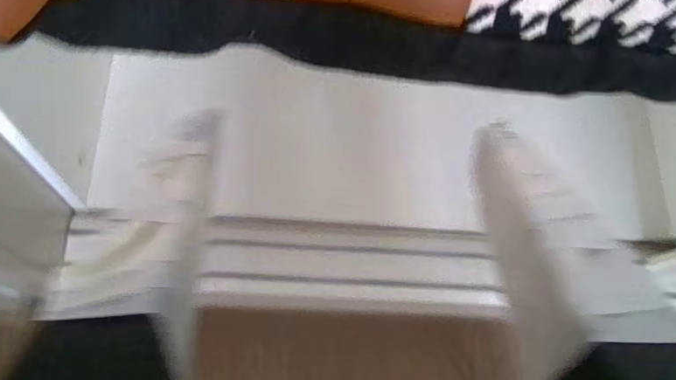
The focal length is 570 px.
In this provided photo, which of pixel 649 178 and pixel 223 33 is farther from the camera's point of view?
pixel 649 178

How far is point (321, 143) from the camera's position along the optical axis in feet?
2.454

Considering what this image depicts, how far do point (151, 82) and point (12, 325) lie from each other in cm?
34.1

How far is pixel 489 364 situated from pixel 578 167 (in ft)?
0.964

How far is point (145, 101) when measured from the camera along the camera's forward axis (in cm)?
71.3

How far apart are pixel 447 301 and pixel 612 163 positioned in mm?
316

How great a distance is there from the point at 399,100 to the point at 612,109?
31.5 centimetres

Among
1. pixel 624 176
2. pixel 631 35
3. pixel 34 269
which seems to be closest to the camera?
pixel 631 35

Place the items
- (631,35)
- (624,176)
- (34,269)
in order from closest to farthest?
1. (631,35)
2. (34,269)
3. (624,176)

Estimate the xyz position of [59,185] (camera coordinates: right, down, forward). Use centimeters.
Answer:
(-30.2, -0.5, 59.2)

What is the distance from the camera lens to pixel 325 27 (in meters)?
0.227

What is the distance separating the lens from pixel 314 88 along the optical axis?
76.8 cm

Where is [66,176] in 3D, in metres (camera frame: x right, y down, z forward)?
(-0.294, -0.014, 0.593)

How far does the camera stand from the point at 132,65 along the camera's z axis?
0.718m

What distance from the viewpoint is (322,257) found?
0.711m

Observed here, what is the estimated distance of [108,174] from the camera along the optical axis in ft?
2.208

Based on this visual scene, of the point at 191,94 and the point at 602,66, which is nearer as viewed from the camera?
the point at 602,66

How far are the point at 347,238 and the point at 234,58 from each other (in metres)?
0.285

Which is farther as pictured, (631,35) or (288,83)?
(288,83)

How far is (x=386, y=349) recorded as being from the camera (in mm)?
739

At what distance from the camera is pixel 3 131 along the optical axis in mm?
464

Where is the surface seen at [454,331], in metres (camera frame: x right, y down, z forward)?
(0.151, 0.185, 0.770)

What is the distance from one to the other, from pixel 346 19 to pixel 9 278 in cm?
48.2
